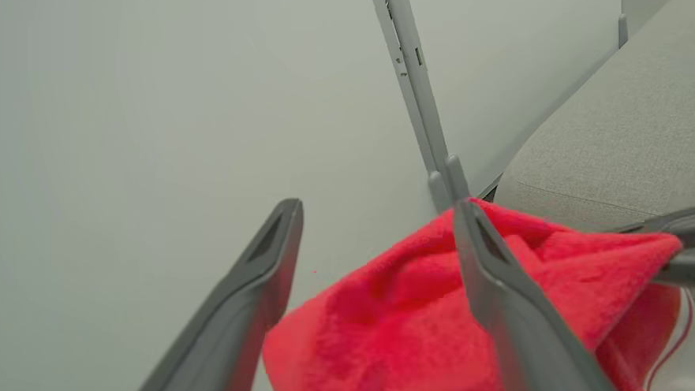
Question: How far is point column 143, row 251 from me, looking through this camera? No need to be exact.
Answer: 55 centimeters

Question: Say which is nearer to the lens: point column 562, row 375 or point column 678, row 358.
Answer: Point column 562, row 375

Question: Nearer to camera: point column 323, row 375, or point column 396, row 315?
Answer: Point column 323, row 375

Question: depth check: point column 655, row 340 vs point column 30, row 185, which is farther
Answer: Point column 30, row 185

